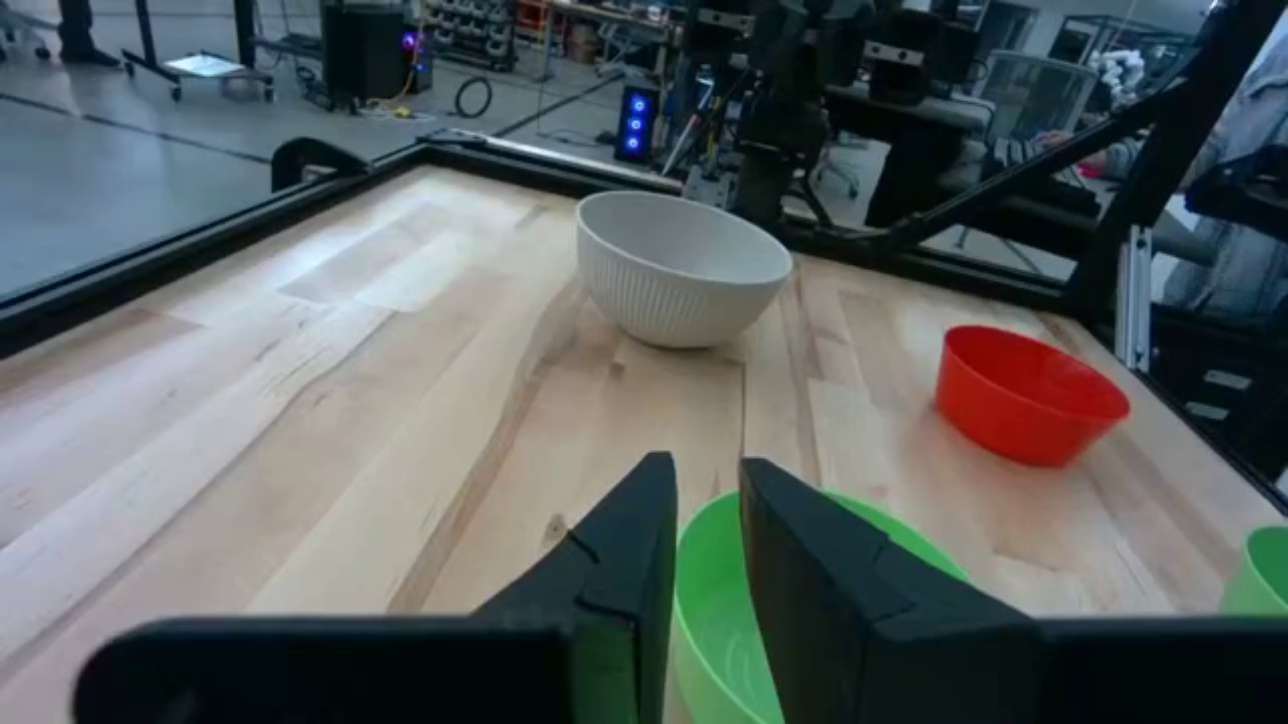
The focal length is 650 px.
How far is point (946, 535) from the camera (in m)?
0.337
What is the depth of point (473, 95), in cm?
398.9
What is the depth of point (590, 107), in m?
4.240
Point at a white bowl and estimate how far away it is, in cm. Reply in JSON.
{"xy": [655, 270], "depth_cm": 37.7}
